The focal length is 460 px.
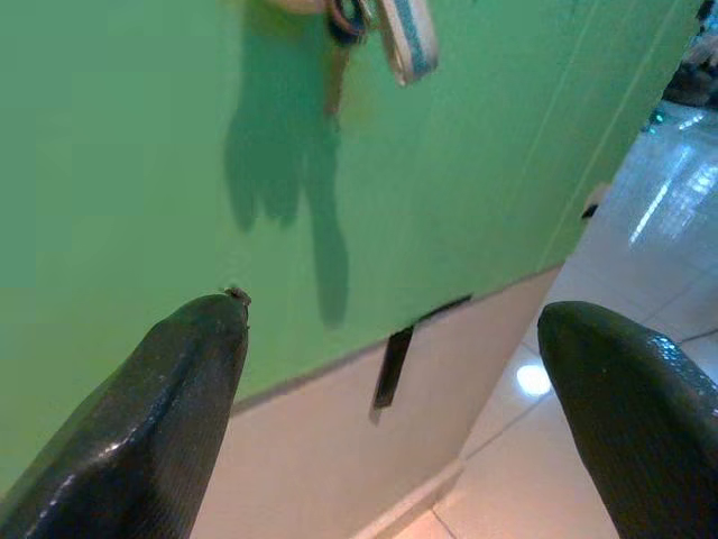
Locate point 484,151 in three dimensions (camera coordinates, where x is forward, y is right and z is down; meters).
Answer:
(0.273, 0.072, -0.070)

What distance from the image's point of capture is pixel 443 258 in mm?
318

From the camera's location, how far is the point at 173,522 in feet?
0.219

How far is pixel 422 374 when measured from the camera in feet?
1.391

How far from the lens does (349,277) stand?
26.2 centimetres

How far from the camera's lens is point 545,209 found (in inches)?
14.89

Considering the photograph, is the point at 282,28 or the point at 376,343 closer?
the point at 282,28

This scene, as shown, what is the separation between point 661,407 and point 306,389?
26.4 centimetres

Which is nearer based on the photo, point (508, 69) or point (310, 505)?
point (508, 69)

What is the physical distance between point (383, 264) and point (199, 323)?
0.661 feet

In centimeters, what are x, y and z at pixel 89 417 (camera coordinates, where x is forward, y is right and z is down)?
(6.0, -3.6, 2.0)

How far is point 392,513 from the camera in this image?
706 mm

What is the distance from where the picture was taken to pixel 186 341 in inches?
2.86

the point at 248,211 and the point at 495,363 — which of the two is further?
the point at 495,363

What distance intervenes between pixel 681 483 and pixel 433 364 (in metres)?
0.371

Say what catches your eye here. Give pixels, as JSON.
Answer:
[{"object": "keys", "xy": [387, 29]}]

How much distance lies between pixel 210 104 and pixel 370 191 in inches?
3.76

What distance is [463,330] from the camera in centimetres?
42.3
